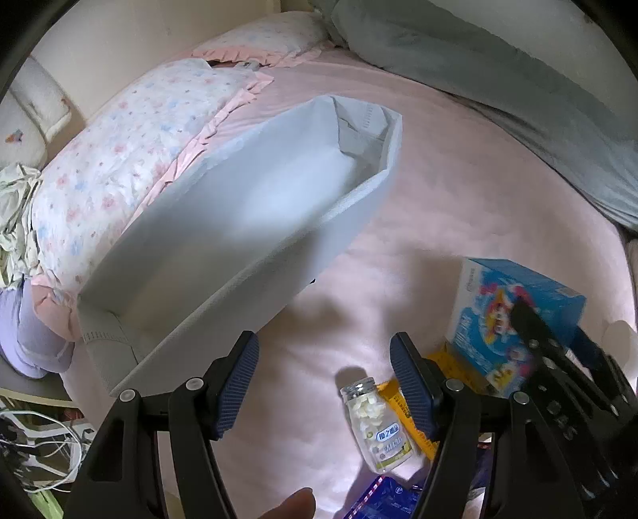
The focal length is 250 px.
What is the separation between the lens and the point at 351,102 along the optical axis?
235mm

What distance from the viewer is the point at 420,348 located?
0.21 m

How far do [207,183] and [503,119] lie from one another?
608mm

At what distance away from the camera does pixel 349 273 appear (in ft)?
0.81

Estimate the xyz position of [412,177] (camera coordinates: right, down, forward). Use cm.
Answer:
(12.1, -13.0, 30.2)

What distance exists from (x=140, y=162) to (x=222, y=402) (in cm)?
38.5

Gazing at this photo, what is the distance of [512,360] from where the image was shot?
0.11 m

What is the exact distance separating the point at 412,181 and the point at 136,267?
339 mm

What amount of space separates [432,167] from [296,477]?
414 mm

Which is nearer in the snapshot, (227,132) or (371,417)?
(371,417)

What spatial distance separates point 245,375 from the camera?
90mm

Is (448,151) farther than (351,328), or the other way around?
(448,151)

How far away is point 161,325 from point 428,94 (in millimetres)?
656

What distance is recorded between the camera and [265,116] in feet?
1.22

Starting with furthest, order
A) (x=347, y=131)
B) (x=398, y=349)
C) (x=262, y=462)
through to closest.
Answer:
(x=347, y=131) > (x=262, y=462) > (x=398, y=349)

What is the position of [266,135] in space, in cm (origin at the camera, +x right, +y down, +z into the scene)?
(-5.9, -14.3, 22.3)

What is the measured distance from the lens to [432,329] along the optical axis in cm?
22.1

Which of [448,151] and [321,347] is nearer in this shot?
[321,347]

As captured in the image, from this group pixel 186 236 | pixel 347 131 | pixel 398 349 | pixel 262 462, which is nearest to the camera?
pixel 398 349

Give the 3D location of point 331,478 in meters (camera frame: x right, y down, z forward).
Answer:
(0.007, 0.186, 0.163)

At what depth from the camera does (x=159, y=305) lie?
0.678ft

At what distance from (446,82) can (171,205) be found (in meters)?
0.62

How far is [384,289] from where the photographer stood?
0.785 feet
